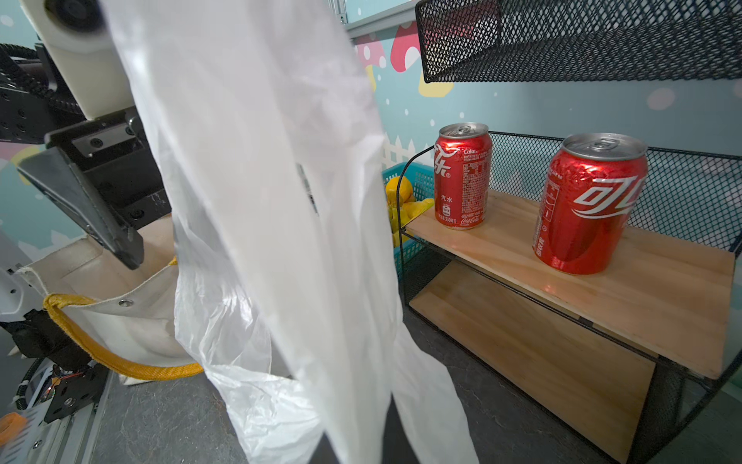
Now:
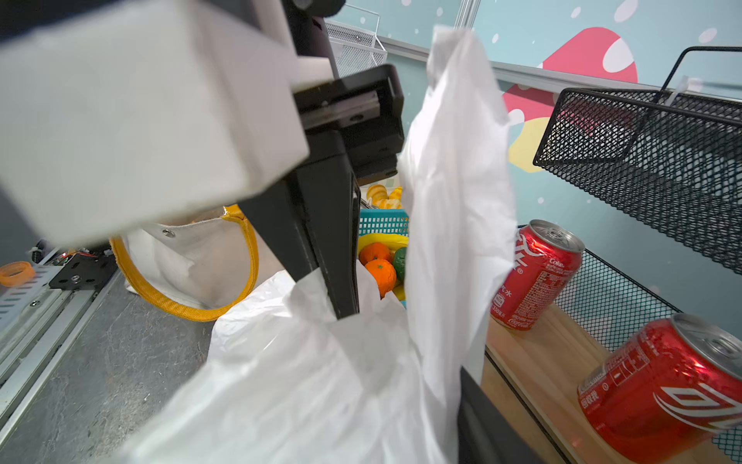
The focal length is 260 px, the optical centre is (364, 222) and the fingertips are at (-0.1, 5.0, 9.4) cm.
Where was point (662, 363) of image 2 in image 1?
[566, 182]
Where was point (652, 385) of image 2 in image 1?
[568, 204]
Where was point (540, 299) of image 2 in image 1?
[474, 190]
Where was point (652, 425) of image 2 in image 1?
[587, 236]
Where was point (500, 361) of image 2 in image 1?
[467, 258]
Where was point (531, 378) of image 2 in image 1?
[498, 258]
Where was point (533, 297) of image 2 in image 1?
[469, 191]
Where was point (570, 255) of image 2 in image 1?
[480, 139]
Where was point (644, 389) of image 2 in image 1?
[566, 211]
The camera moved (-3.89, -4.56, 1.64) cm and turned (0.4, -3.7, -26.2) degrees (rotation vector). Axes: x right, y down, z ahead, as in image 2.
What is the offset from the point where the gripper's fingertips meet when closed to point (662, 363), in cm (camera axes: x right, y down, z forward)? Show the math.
Same point in image 1: (566, 182)
Lens distortion: small, but non-square pixels can throw off triangulation
Depth ≈ 19.1 cm
Right of the camera ≈ 21.9 cm
Down from the camera ≈ 9.8 cm
Offset = (right, down, depth) − fingertips = (21.9, 9.8, 19.1) − (-0.1, 5.0, 9.4) = (22.0, 4.8, 9.7) cm
Between the fingers? no
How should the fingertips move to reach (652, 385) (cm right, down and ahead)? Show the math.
Same point in image 1: (568, 204)
Lens distortion: small, but non-square pixels can throw off triangulation
Depth ≈ 19.5 cm
Right of the camera ≈ 21.6 cm
Down from the camera ≈ 11.5 cm
Offset = (right, down, depth) − fingertips = (21.6, 11.5, 19.5) − (-0.1, 5.0, 9.4) = (21.7, 6.5, 10.1) cm
Between the fingers? no
